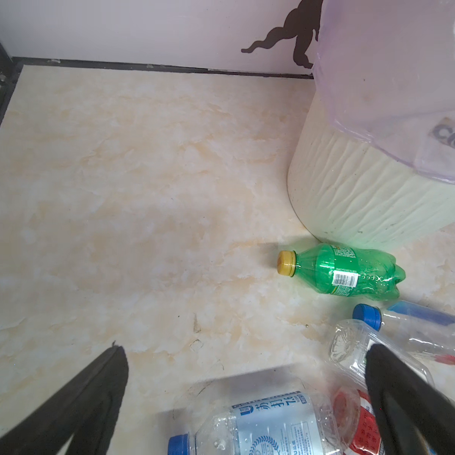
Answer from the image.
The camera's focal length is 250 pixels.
Operator: how far away is the green bottle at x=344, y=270 from the gripper's fingertips in x, y and z? use metres and camera axes x right, y down, z forward, measuring from the fingertips.
Robot: (0.124, 0.012, 0.219)
Operator: how far away is the pale blue label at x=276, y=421 from the gripper's fingertips in x, y and z? use metres and camera axes x right, y down, z forward, measuring from the fingertips.
Robot: (0.031, 0.130, 0.146)
